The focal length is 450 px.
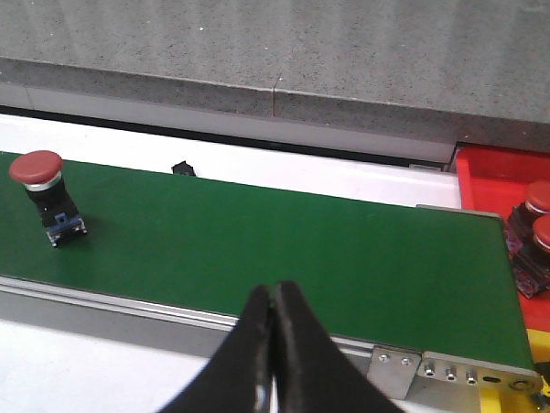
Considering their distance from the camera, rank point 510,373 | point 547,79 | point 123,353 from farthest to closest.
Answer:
point 547,79 → point 123,353 → point 510,373

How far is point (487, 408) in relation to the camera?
1.062ft

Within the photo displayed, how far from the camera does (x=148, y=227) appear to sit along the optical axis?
0.396m

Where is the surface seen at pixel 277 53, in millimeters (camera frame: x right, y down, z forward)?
(4, -199, 584)

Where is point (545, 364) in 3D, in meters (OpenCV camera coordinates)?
(0.199, 0.116, 0.337)

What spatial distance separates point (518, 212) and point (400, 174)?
14.6 cm

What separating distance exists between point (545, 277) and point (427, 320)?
15.1cm

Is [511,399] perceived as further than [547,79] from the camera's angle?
No

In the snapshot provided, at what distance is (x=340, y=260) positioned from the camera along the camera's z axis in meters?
0.372

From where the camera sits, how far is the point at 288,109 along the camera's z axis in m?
0.530

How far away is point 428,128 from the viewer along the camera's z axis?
1.666ft

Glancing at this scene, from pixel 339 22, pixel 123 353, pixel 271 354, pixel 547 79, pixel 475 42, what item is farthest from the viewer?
pixel 339 22

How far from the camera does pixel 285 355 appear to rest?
84mm

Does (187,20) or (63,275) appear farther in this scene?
(187,20)

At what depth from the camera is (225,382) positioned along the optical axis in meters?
0.072

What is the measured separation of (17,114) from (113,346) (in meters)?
0.446

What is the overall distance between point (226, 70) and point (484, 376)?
42.2 cm

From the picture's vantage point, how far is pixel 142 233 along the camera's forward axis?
39.1 centimetres

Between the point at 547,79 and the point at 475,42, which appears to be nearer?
the point at 547,79

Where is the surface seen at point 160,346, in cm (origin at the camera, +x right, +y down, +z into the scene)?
(-9.8, 12.0, 39.0)

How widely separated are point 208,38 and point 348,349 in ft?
1.521

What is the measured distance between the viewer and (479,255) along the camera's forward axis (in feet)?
1.238

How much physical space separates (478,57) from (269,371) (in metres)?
0.604
